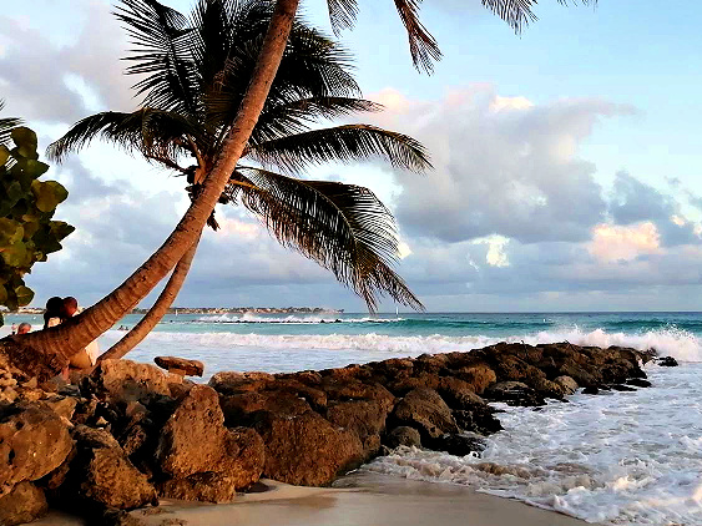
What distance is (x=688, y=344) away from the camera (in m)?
23.4

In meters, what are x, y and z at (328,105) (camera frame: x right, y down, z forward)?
(-0.31, -2.18, 9.14)

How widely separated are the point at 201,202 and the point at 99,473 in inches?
118

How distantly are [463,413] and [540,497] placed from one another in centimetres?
347

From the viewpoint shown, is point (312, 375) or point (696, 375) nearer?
point (312, 375)

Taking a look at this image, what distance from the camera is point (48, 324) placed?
22.6ft

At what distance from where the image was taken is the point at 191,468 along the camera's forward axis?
460 cm

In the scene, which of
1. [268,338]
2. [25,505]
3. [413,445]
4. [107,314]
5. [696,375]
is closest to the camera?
[25,505]

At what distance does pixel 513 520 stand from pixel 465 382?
672 centimetres

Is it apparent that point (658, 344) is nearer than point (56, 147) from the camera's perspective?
No

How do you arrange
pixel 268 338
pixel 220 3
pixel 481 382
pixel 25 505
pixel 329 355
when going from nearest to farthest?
1. pixel 25 505
2. pixel 220 3
3. pixel 481 382
4. pixel 329 355
5. pixel 268 338

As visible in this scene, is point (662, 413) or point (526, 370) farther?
point (526, 370)

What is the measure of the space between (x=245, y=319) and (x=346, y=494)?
7354cm

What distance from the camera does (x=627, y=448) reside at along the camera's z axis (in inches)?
280

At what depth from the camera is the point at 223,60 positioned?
9.10 meters

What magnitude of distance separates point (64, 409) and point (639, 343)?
2422cm

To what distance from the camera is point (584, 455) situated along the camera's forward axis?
6.71 m

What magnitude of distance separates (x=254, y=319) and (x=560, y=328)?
143 ft

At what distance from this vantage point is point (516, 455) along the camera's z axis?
6.69 metres

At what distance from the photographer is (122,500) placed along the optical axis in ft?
13.4

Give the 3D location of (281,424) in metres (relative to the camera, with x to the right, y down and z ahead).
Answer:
(-0.60, 1.39, 5.70)

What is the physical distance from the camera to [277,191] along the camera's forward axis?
28.1 ft

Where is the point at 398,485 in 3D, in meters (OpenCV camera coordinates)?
(0.39, 1.83, 5.44)
